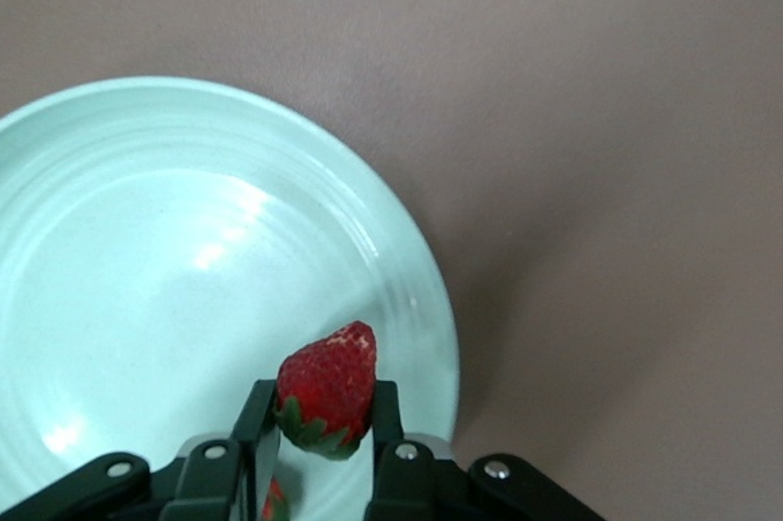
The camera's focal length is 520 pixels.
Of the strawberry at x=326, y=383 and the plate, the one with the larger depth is the plate.
